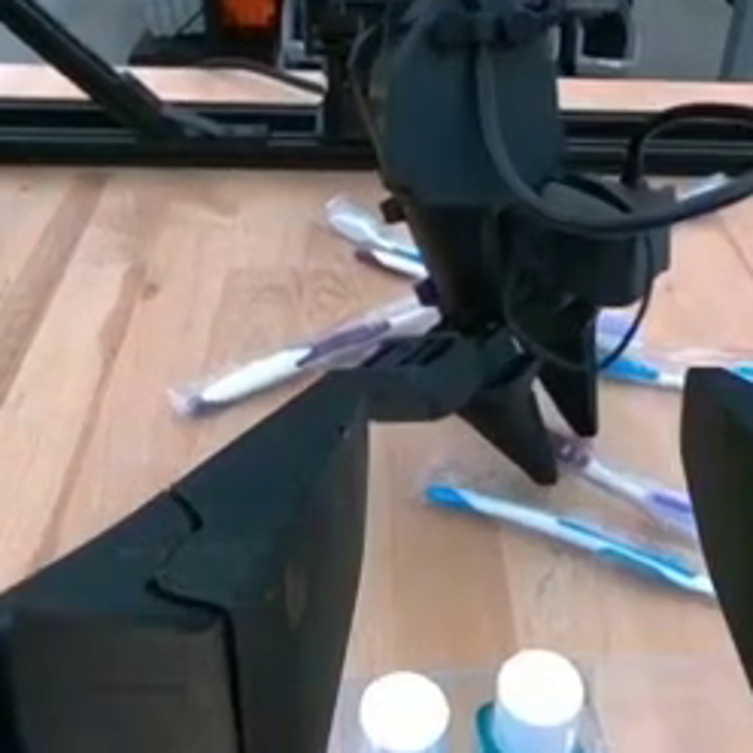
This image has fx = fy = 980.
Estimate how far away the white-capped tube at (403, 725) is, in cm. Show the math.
True size ≈ 2.2 cm
Endpoints: (359, 725), (447, 725)
Size in pixels = 447 - 359 = 88 px
Distance = focal length · true size / size in pixels = 980 · 2.2 / 88 = 24.5 cm
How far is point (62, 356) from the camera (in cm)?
50.5
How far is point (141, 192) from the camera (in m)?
0.651
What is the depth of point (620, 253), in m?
0.377
